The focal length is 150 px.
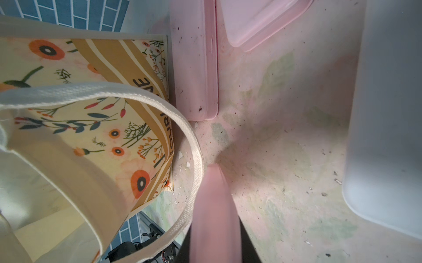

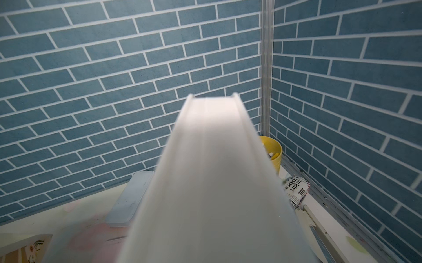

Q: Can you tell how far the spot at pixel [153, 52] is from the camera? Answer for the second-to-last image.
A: 29.5 centimetres.
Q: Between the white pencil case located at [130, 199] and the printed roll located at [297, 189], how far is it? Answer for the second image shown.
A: About 55.0 centimetres apart.
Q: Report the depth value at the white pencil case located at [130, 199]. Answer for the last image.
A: Estimated at 52.2 centimetres.
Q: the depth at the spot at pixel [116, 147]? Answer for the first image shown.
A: About 18.7 centimetres from the camera.
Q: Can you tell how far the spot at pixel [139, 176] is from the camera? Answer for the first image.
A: Approximately 20.9 centimetres.
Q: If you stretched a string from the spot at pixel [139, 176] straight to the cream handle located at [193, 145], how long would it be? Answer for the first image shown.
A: 9.4 centimetres or so.
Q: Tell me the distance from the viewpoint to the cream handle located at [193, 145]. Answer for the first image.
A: Looks like 18.3 centimetres.
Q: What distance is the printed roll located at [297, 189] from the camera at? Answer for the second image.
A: Roughly 43.6 centimetres from the viewpoint.
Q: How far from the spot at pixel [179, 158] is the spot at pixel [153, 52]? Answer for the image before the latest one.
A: That's roughly 22.0 centimetres.
